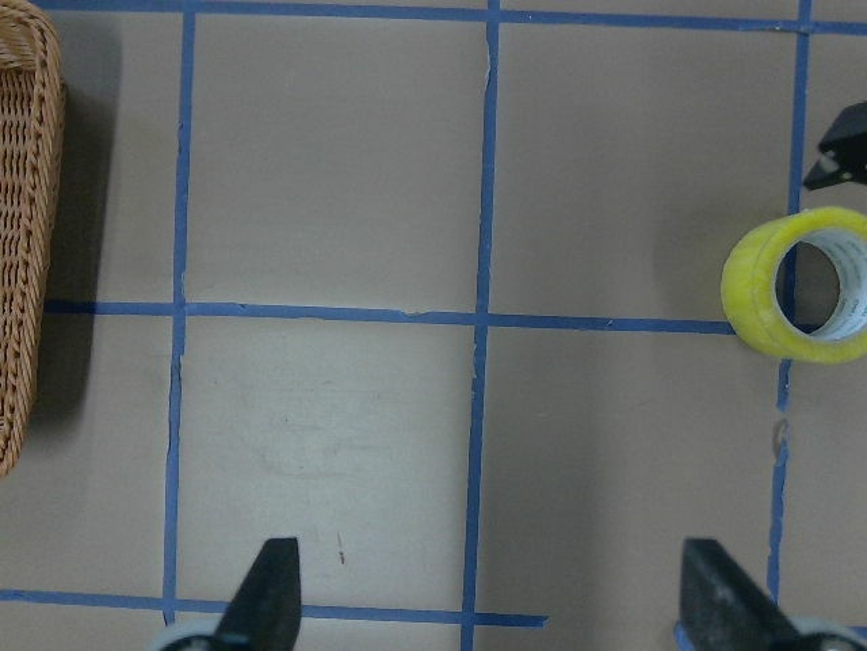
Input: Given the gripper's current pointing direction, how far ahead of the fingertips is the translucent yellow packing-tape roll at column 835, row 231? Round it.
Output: 31 centimetres
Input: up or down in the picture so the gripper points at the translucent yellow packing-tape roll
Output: up
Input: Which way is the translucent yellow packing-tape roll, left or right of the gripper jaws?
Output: right
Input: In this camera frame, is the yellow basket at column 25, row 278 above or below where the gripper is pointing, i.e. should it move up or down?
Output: up
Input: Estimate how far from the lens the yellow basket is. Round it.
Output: 44 centimetres
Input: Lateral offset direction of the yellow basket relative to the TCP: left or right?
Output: left
